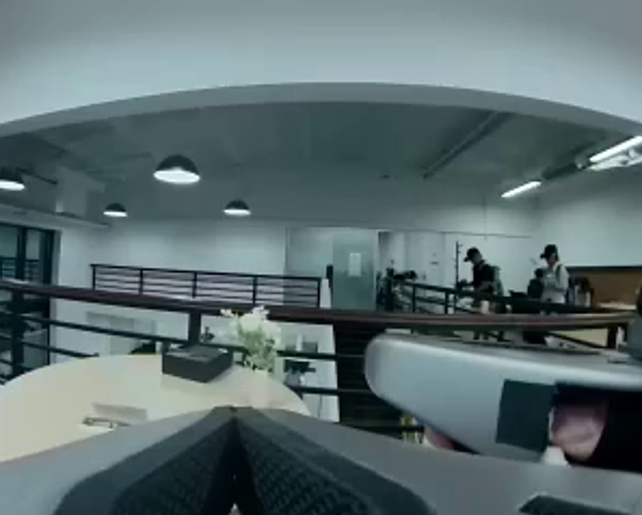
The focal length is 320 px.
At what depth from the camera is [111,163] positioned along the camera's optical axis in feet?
16.630

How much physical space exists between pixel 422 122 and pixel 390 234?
2.622m

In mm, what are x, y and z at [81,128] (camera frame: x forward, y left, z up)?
(3786, 3489, 1978)

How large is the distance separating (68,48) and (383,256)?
6.105m

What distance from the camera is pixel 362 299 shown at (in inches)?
263.19

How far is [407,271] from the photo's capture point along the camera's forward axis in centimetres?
670.3

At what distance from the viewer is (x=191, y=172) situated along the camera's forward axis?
3.039 meters

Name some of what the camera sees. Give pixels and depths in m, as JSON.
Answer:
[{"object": "table", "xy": [78, 399], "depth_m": 0.748}]

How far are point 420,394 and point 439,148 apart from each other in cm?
591.6

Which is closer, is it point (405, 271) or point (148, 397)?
point (148, 397)

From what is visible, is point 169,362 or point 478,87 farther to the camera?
point 478,87

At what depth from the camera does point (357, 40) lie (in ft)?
5.085

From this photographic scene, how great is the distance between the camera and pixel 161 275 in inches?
235.54

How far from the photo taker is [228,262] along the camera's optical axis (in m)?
6.150

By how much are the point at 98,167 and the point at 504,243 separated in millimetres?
8185

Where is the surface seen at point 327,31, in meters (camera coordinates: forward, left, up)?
(1.544, -0.089, 1.184)

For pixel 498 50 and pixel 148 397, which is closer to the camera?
pixel 148 397

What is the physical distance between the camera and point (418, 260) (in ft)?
22.110
